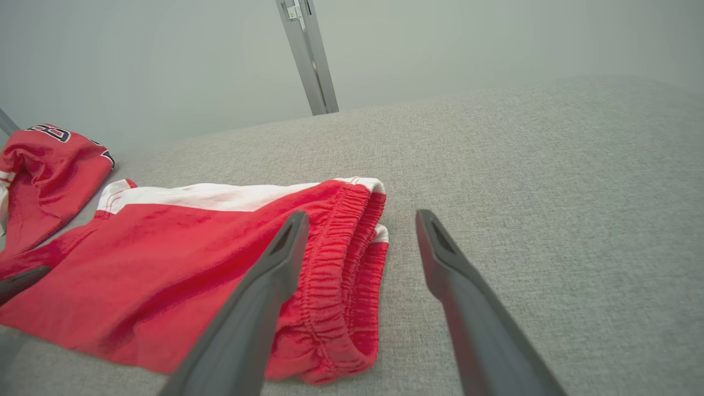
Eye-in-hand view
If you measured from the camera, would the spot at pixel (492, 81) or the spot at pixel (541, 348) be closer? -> spot at pixel (541, 348)
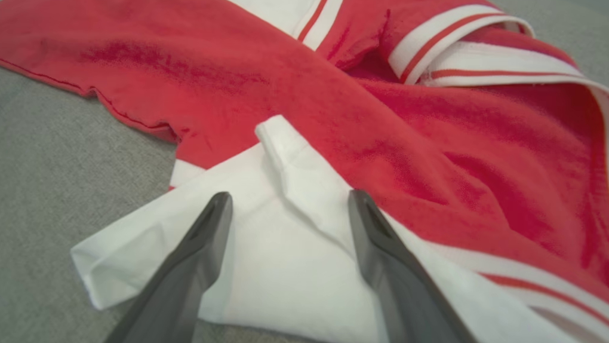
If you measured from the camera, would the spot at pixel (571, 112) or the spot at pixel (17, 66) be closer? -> spot at pixel (571, 112)
